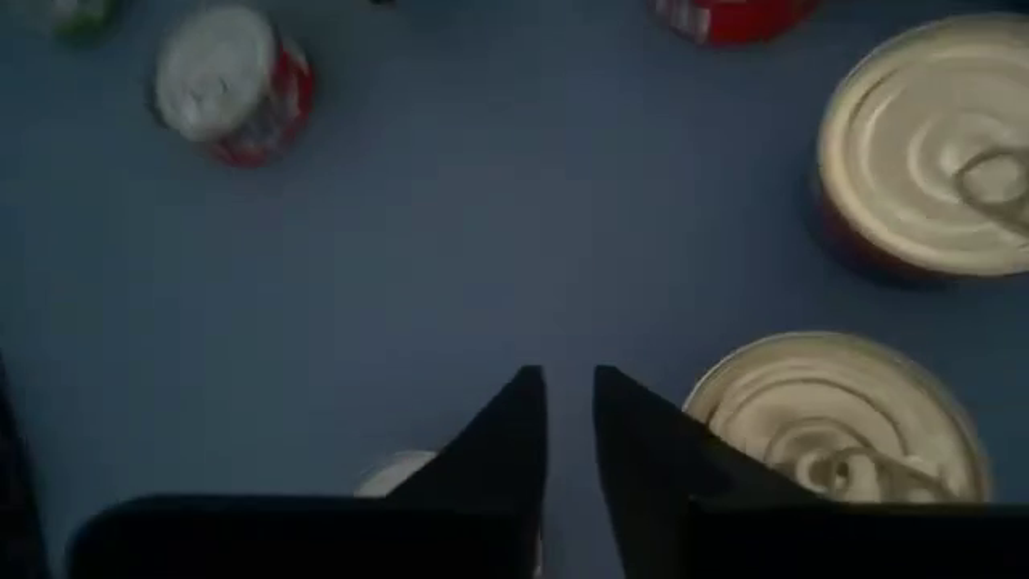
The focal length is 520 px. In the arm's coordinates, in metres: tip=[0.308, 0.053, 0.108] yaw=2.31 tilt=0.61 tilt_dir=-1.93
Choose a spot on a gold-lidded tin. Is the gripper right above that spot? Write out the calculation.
Gold-lidded tin: pixel (815, 399)
Where the gripper would land: (628, 383)
Gap right in the picture ≈ 0.062 m
Gap up in the picture ≈ -0.005 m
Picture right, in the arm's axes = (cos(yaw), sin(yaw)) = (cos(2.31), sin(2.31)) = (-0.674, 0.739)
Picture up, in the arm's axes = (-sin(yaw), cos(yaw)) = (-0.739, -0.674)
Move = gap right * picture right + gap up * picture up = 0.062 * (-0.674, 0.739) + (-0.005) * (-0.739, -0.674) = (-0.038, 0.049) m
Goal = tip + move = (0.308, 0.053) + (-0.038, 0.049) = (0.270, 0.102) m
Distance to move = sqrt((-0.038)^2 + 0.049^2) = 0.062 m
Lined up (within 0.02 m)? 0.062 >= 0.02, so no
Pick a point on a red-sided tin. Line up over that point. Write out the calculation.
Red-sided tin: pixel (233, 82)
Where the gripper would land: (628, 383)
Gap right in the picture ≈ -0.196 m
Gap up in the picture ≈ 0.157 m
Picture right, in the arm's axes = (cos(yaw), sin(yaw)) = (cos(2.31), sin(2.31)) = (-0.674, 0.739)
Picture up, in the arm's axes = (-sin(yaw), cos(yaw)) = (-0.739, -0.674)
Move = gap right * picture right + gap up * picture up = -0.196 * (-0.674, 0.739) + 0.157 * (-0.739, -0.674) = (0.016, -0.251) m
Goal = tip + move = (0.308, 0.053) + (0.016, -0.251) = (0.324, -0.198) m
Distance to move = sqrt(0.016^2 + (-0.251)^2) = 0.252 m
Already lined up (within 0.02 m)? 0.252 >= 0.02, so no
